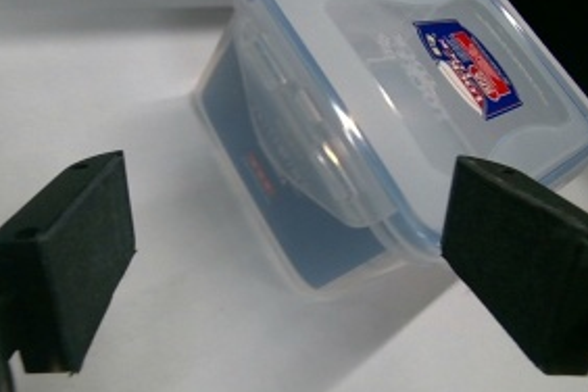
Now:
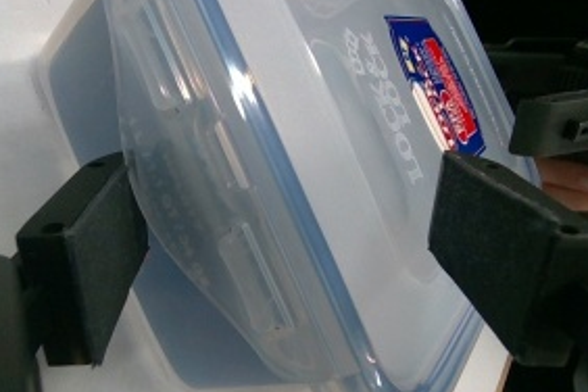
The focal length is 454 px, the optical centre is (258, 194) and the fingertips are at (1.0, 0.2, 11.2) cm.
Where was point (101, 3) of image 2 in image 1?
[231, 44]
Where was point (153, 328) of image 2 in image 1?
[277, 239]
